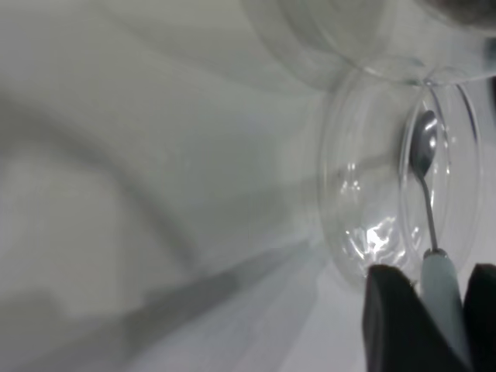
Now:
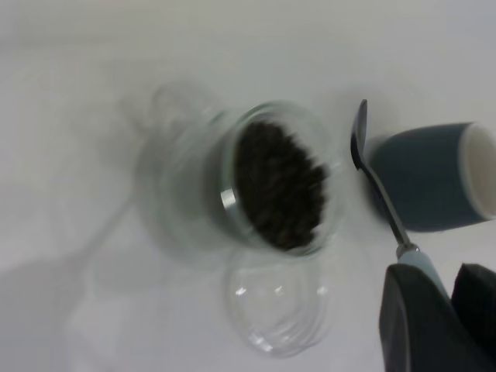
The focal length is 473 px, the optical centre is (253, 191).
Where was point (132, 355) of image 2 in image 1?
[175, 192]
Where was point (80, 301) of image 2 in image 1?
[77, 16]
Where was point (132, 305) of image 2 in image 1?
[187, 83]
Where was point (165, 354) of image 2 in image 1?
[234, 212]
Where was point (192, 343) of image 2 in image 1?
[279, 206]
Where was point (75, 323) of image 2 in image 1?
[57, 65]
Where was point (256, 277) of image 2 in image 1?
[374, 126]
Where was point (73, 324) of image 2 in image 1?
[51, 64]
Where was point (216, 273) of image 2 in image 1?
[327, 90]
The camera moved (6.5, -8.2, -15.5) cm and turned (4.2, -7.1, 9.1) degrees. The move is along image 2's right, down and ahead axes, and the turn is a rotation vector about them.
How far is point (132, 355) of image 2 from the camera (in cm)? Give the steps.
Match in image 1: (175, 192)
Lens distortion: small
Without the rotation = (175, 192) rotated by (-4.2, 7.1, -9.1) degrees = (238, 234)
Parallax in y = 234 - 355 = -121 px
Pixels from centre = 234 - 191 = 43 px
Depth = (focal length × move down - pixels from centre × move ahead) / parallax = (473 × (-8.2) - 43 × (-15.5)) / (-121) = (-3878.6 - (-666.5)) / (-121) = -3212.1 / (-121) = 26.5 cm
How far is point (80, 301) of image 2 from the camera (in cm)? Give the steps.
Match in image 1: (77, 16)
Lens distortion: small
Without the rotation = (77, 16) rotated by (-4.2, 7.1, -9.1) degrees = (123, 84)
Parallax in y = 84 - 301 = -217 px
Pixels from centre = 84 - 191 = -107 px
Depth = (focal length × move down - pixels from centre × move ahead) / parallax = (473 × (-8.2) - (-107) × (-15.5)) / (-217) = (-3878.6 - 1658.5) / (-217) = -5537.1 / (-217) = 25.5 cm
